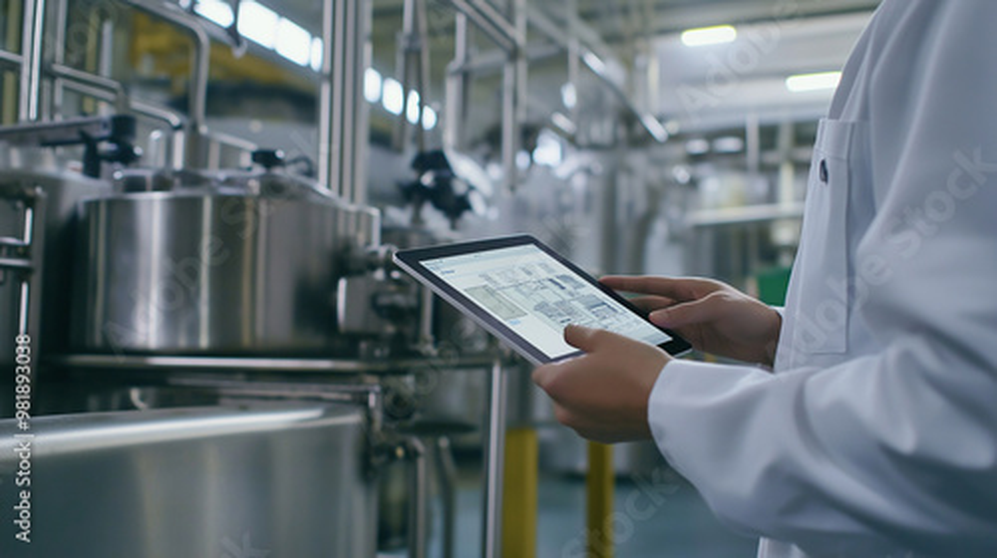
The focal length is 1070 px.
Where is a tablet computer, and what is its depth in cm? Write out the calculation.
Location: (529, 295)
Edges: (395, 254), (688, 347)
Apparent span = √((688 - 395)² + (347 - 254)²) = 307 px
Actual span ≈ 24.0 cm
Distance from the camera = focal length · actual span / apparent span = 1070 · 24.0 / 307 = 83.6 cm
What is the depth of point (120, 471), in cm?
75.7
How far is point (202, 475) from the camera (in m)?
0.815
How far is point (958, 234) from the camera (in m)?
0.633
